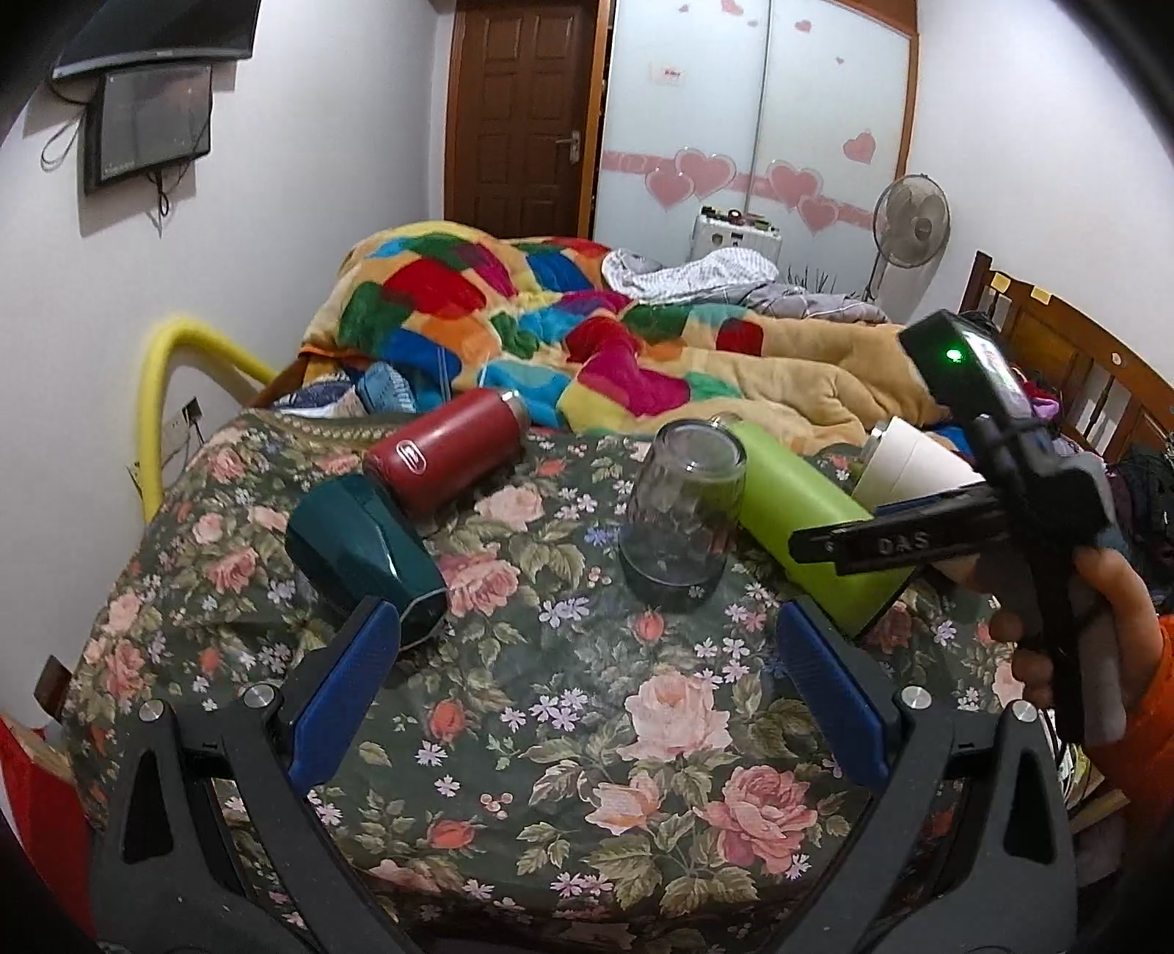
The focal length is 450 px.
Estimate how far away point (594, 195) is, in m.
1.798
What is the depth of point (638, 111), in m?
1.543
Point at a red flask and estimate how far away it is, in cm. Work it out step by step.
Location: (442, 452)
Edge pixels: (429, 412), (475, 482)
Size in the image = sqrt((475 - 429)^2 + (482 - 412)^2) = 84 px
True size: about 5.8 cm
Depth = focal length * true size / size in the image = 450 * 5.8 / 84 = 31.1 cm
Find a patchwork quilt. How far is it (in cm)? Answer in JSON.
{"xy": [450, 303], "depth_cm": 65.7}
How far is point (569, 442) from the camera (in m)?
0.374
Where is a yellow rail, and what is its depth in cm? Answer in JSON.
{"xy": [226, 349], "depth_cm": 95.7}
